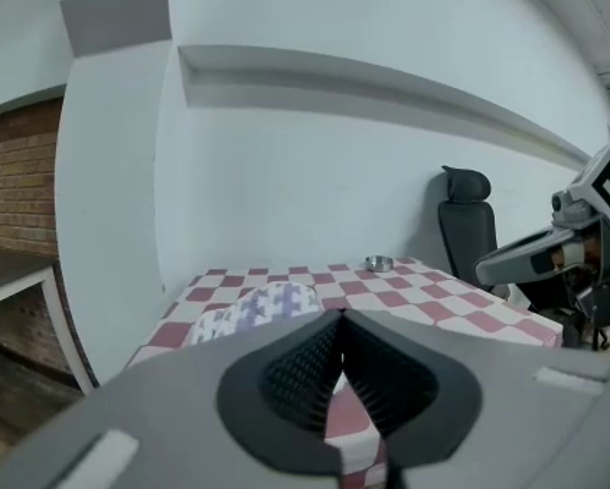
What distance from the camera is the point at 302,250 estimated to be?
82.0 centimetres

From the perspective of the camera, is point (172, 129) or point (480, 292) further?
point (172, 129)

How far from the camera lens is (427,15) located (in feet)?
1.600

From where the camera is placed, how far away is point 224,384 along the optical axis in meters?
0.059

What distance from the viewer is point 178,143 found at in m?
0.630

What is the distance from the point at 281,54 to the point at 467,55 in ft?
2.711

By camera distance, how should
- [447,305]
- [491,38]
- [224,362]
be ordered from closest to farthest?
1. [224,362]
2. [447,305]
3. [491,38]

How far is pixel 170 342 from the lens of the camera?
37.1 cm

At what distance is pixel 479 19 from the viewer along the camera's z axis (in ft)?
1.637

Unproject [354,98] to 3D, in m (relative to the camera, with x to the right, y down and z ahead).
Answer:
(0.181, -0.568, 0.710)

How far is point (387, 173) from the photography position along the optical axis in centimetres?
79.9

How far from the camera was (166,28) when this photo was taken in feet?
1.296

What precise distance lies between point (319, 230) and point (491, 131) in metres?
1.111

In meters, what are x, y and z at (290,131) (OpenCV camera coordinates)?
(-0.061, -0.402, 0.716)

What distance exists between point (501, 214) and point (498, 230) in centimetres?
9.6

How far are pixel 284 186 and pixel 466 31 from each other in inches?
44.22

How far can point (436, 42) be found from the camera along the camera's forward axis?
52.9 cm

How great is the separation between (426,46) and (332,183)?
678 mm

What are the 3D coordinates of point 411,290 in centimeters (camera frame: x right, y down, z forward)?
(29.1, 13.8, 56.4)

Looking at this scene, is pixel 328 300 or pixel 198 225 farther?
pixel 198 225

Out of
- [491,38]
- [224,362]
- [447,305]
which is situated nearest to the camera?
[224,362]

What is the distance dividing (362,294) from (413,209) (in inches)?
19.95

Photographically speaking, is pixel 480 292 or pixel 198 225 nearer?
pixel 480 292
